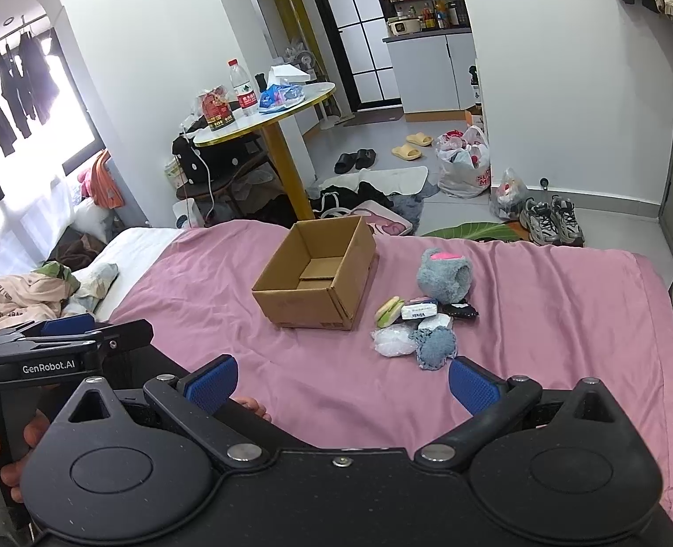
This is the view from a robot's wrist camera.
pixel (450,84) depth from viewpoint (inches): 83.3
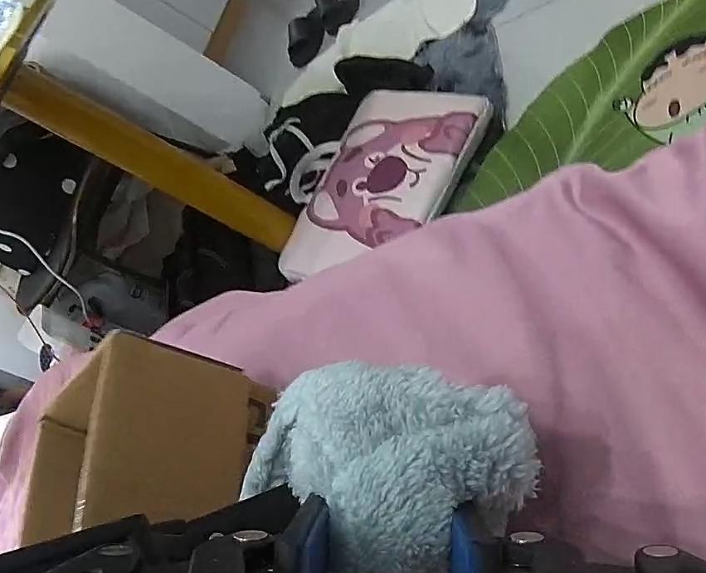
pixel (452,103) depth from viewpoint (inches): 39.3
